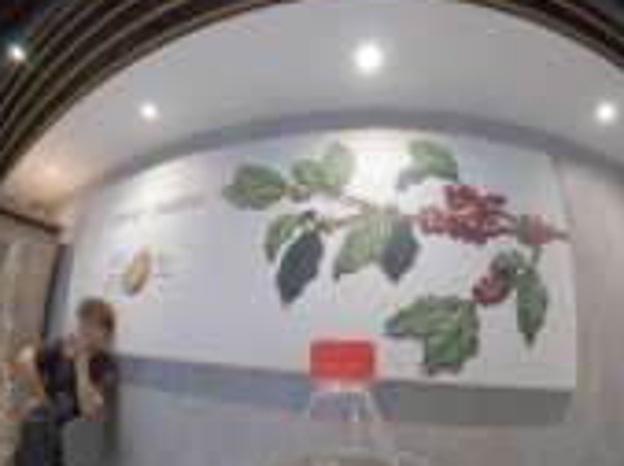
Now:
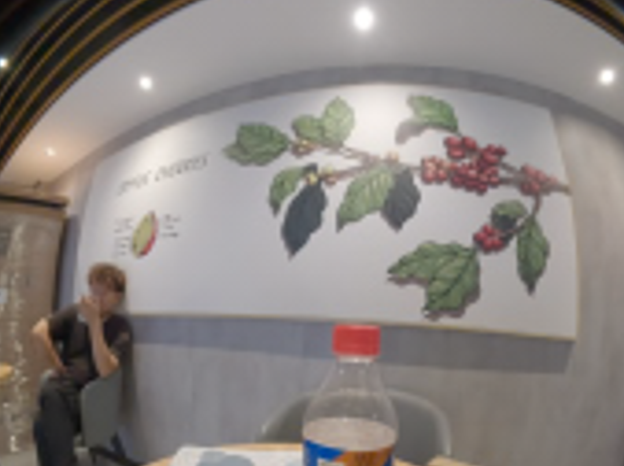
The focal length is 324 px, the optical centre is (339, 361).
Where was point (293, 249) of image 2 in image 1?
[288, 299]
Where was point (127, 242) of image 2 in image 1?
[118, 278]
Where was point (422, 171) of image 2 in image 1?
[422, 221]
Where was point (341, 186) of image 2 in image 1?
[339, 235]
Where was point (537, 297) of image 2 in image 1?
[536, 349]
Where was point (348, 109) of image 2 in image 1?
[349, 154]
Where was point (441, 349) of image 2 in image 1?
[438, 405]
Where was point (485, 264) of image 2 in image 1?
[484, 317]
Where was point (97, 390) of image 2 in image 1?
[80, 428]
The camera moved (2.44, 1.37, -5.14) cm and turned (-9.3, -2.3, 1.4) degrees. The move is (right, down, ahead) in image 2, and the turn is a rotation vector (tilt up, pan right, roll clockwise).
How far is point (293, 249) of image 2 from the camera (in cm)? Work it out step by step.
Same point in image 1: (288, 299)
Lens distortion: small
Corrected for the turn = (288, 299) rotated by (9.3, 2.3, -1.4) degrees = (297, 244)
Shift in y = 244 − 249 = -5 px, too small to triangulate
Depth by eye ≈ 130.5 cm
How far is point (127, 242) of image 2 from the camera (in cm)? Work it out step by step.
Same point in image 1: (118, 278)
Lens distortion: too large to triangulate
Depth by eye ≈ 151.2 cm
